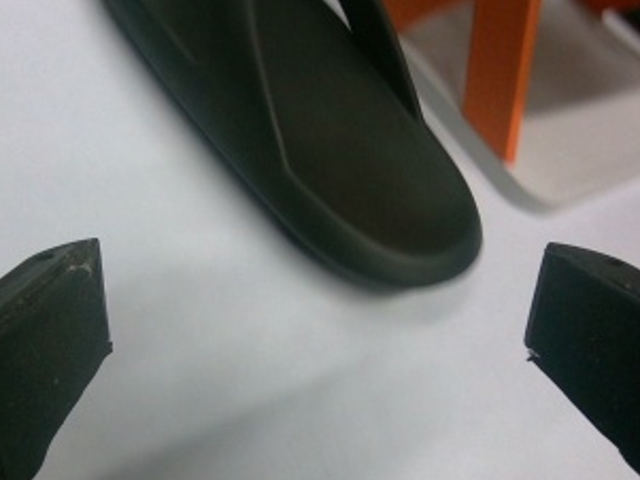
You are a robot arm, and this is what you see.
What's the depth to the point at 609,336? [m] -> Estimated at 0.08 m.
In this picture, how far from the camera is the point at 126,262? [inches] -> Close to 6 in.
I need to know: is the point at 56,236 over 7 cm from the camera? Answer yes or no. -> yes
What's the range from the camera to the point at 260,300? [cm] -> Looks like 17 cm.
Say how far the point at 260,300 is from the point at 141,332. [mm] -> approx 45 mm
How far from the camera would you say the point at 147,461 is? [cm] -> Close to 13 cm.
